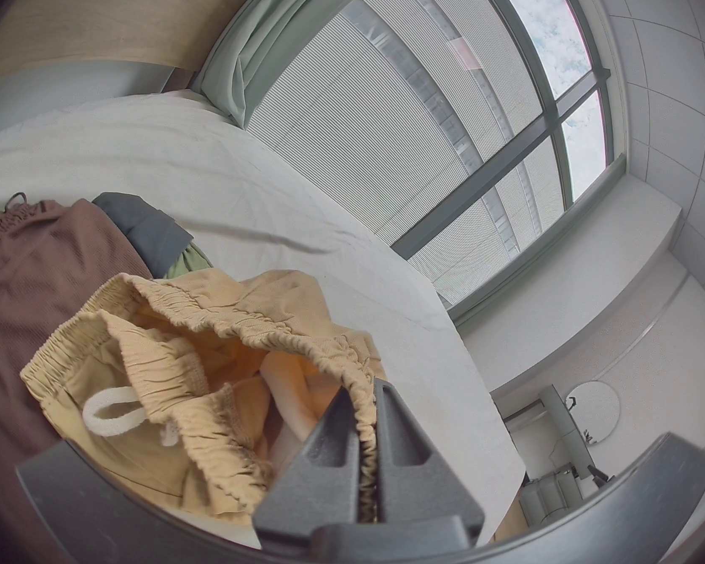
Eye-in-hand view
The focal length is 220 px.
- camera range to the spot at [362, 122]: 1.0 meters
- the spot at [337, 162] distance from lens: 1.1 meters
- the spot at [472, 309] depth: 1.9 meters
